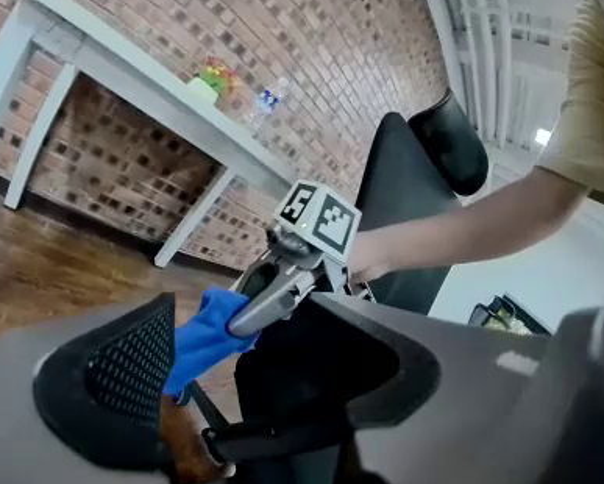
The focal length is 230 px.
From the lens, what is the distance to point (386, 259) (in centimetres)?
31.5

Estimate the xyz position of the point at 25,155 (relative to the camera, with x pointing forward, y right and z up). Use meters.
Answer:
(0.416, -0.918, 0.234)

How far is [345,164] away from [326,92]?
53.7 cm

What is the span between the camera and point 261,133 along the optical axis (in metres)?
1.02

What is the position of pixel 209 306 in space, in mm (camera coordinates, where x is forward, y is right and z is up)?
(243, -95, -73)

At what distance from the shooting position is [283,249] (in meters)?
0.28

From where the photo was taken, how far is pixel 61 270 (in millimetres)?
584

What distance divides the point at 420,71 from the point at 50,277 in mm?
2456

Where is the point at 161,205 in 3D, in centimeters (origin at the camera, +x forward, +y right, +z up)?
(93.7, -63.1, 14.5)

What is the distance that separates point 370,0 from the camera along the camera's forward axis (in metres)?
0.89

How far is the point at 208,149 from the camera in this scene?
0.37m

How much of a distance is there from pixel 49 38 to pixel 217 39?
28.66 inches

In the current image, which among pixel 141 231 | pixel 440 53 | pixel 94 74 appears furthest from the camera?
pixel 440 53

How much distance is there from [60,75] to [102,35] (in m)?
0.58

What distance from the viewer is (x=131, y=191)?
809 mm

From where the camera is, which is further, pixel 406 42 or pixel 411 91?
pixel 411 91

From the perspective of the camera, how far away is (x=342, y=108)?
123.0 cm

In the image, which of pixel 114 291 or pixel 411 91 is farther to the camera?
pixel 411 91

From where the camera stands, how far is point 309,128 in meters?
1.18

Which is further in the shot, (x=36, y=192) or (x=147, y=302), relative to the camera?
(x=36, y=192)

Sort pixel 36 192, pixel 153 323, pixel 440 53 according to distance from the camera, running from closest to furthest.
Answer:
1. pixel 153 323
2. pixel 36 192
3. pixel 440 53

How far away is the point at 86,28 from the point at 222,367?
3.624ft

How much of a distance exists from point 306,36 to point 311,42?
0.04 m
